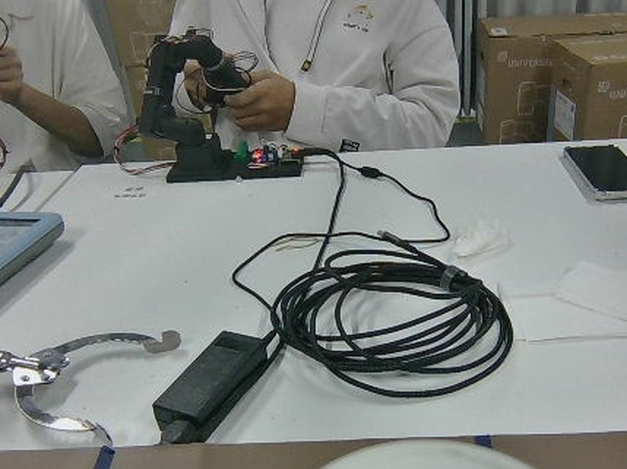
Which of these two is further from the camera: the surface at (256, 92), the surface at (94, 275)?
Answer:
surface at (256, 92)
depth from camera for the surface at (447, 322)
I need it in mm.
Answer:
603
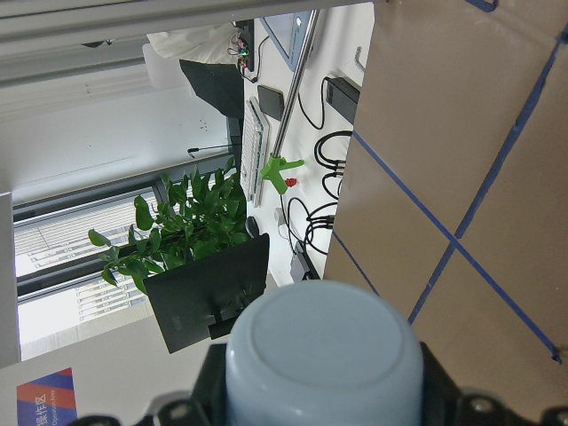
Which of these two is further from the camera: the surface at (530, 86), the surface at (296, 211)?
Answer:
surface at (296, 211)
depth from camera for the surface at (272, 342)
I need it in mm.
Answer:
117
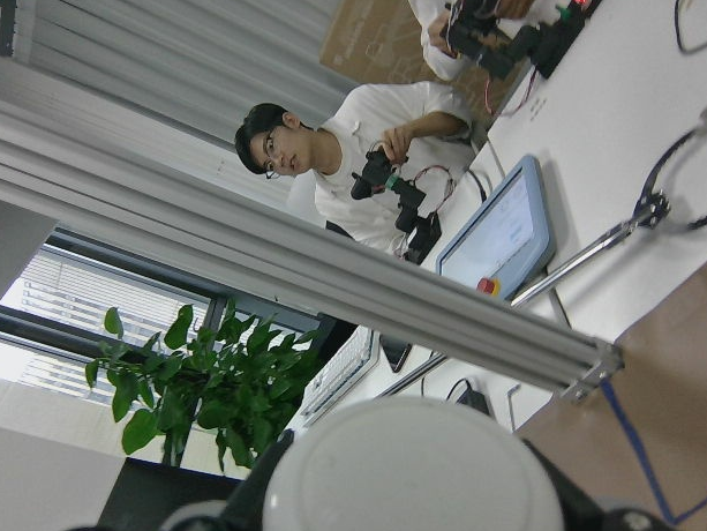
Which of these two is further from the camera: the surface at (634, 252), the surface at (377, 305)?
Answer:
surface at (634, 252)
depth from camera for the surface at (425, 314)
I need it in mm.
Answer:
446
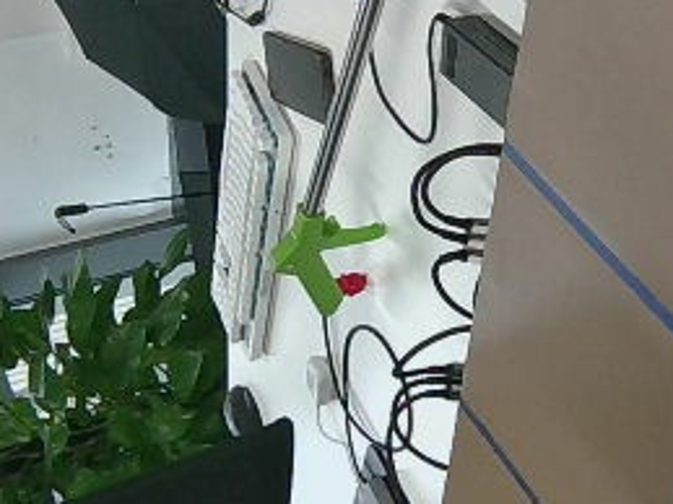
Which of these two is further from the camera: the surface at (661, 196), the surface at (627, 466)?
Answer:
surface at (627, 466)
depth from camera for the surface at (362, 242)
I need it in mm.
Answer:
1211
